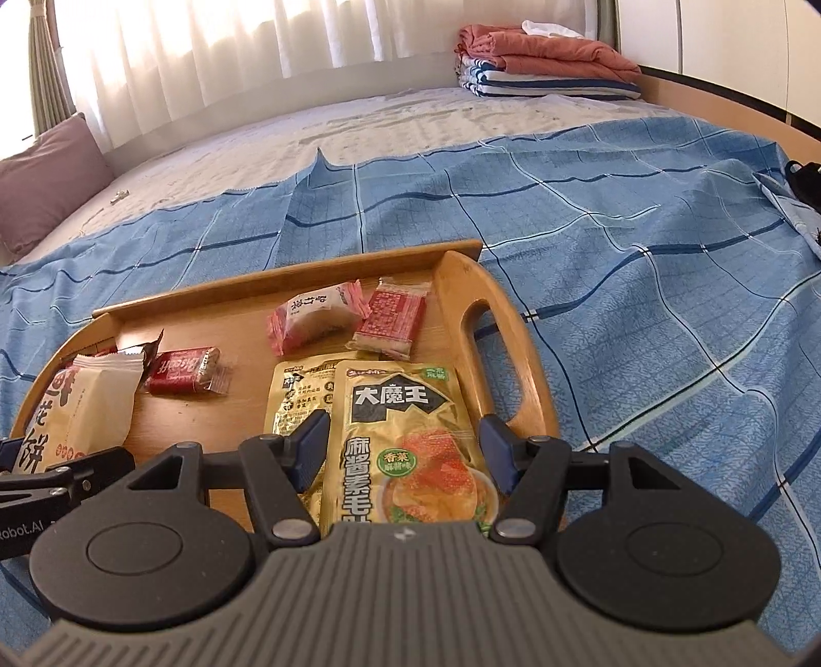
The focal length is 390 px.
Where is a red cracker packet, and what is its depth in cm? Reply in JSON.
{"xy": [392, 318], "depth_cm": 23.8}
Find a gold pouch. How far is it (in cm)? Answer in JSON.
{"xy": [297, 400], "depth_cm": 19.9}
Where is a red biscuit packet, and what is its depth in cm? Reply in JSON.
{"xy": [185, 370], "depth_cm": 22.2}
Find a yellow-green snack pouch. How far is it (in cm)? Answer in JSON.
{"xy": [405, 440], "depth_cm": 15.4}
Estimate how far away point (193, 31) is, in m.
0.94
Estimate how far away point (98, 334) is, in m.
0.27
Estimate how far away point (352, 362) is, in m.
0.21
